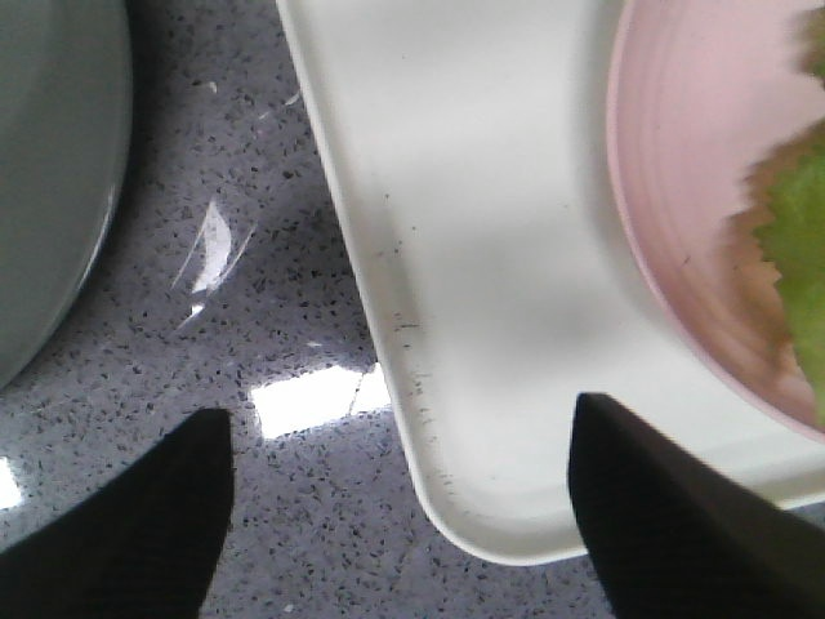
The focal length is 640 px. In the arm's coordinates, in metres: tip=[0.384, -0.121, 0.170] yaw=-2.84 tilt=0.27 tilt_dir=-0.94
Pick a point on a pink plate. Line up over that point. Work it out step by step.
Pink plate: pixel (714, 106)
Going straight down, the gripper lands at: (416, 339)
Offset right in the image ~ 0.092 m
Offset up in the image ~ 0.077 m
Image right, in the arm's axes = (cos(yaw), sin(yaw)) = (cos(-2.84), sin(-2.84)) = (-0.955, -0.297)
Image up, in the arm's axes = (-sin(yaw), cos(yaw)) = (0.297, -0.955)
Move = offset right * image right + offset up * image up = 0.092 * (-0.955, -0.297) + 0.077 * (0.297, -0.955) = (-0.065, -0.101) m
Target = tip + move = (0.384, -0.121) + (-0.065, -0.101) = (0.319, -0.222) m
Length of the move = sqrt((-0.065)**2 + (-0.101)**2) = 0.120 m
Lined up before moving (within 0.02 m)? 0.120 >= 0.02, so no
